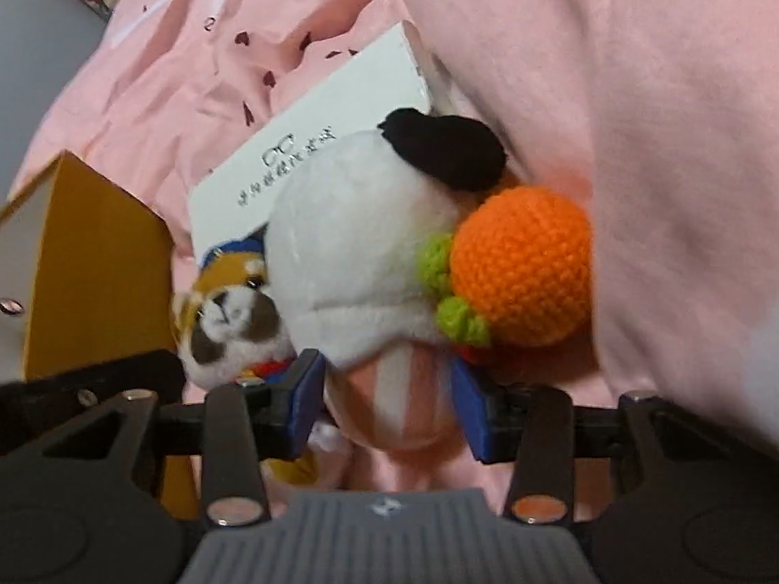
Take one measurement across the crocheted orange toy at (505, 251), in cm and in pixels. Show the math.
Actual size ~ 4.1 cm
Endpoints: (505, 190), (505, 344)
Size in the image = 344 - 190 = 154 px
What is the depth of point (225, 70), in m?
0.313
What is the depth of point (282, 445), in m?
0.095
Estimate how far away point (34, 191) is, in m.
0.282
